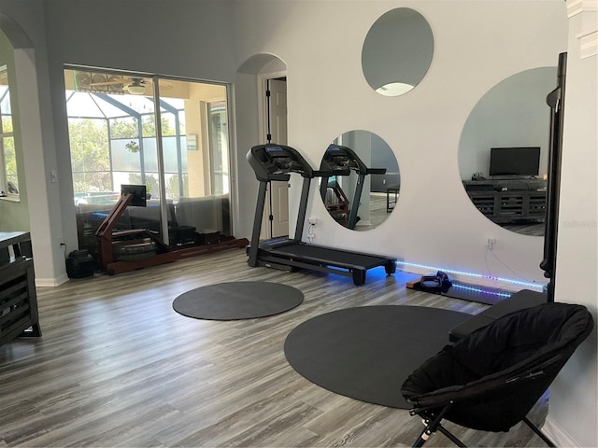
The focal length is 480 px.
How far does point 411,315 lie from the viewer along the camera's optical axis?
4113 mm

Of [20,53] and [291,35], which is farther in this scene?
[291,35]

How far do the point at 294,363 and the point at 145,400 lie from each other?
3.23 ft

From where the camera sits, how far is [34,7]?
4.89 metres

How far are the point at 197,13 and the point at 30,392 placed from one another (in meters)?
5.32

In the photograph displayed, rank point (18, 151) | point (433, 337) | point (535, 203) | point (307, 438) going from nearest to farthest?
point (307, 438) < point (433, 337) < point (535, 203) < point (18, 151)

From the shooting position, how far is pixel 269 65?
721 centimetres

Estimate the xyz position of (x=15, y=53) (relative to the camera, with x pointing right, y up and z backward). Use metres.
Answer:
(-2.94, 1.77, -4.96)

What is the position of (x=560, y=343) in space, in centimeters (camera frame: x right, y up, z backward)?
(97, -45, -178)

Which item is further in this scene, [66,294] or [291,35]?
[291,35]

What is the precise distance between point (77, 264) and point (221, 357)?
292 centimetres

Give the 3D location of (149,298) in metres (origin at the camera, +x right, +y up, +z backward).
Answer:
(-1.49, -0.74, -4.78)

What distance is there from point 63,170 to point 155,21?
2.25 meters

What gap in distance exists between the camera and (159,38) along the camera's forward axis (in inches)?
243

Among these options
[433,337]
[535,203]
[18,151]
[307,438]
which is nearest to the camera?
[307,438]

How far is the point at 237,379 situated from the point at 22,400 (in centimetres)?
126

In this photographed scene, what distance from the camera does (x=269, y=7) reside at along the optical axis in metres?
6.48

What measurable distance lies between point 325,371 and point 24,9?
454 cm

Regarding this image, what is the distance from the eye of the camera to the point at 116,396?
2869 millimetres

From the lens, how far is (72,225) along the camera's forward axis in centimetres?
562

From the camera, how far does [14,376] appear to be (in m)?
3.13

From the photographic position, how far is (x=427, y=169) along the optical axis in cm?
523

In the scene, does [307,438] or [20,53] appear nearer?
[307,438]
